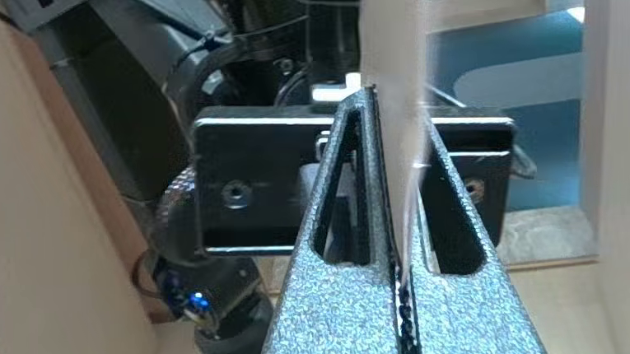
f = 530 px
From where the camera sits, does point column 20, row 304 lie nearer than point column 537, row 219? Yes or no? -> yes
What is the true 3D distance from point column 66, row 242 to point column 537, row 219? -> about 122.4 centimetres
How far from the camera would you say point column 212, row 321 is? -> about 49.7 centimetres
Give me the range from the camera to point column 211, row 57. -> about 33.5 centimetres
